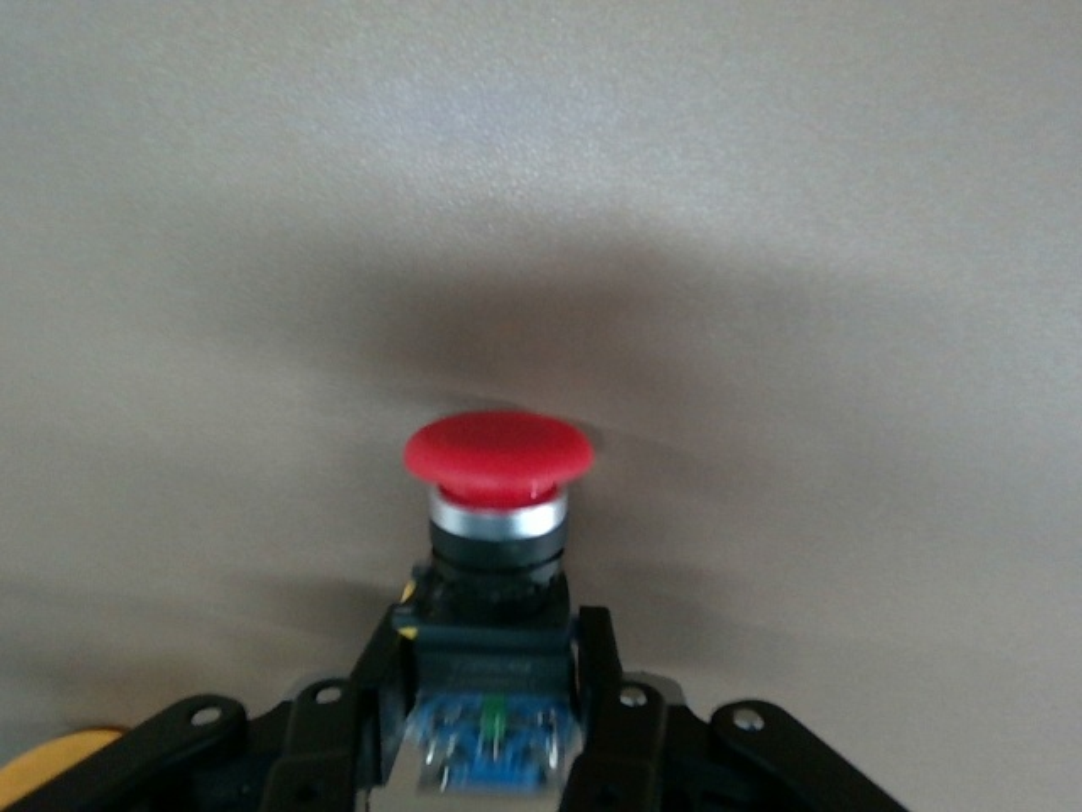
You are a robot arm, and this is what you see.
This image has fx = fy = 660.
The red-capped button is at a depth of 13.2 cm.
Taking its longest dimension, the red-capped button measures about 3.9 cm.
